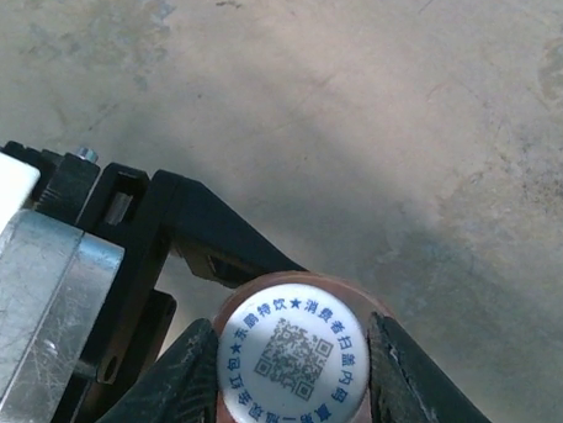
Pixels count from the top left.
Less than 50mm from the camera: is that where the white cap at (292, 364) is?
No.
Estimate depth: point (41, 287). (in millimeters)
92mm.
Say which is more distant from the camera: point (346, 381) or point (330, 223).
Point (330, 223).
How far into the scene is point (189, 121), counting from the camera, in millimeters?
345mm.
Could you figure out which of point (4, 374) and point (192, 125) is farther away?
Point (192, 125).
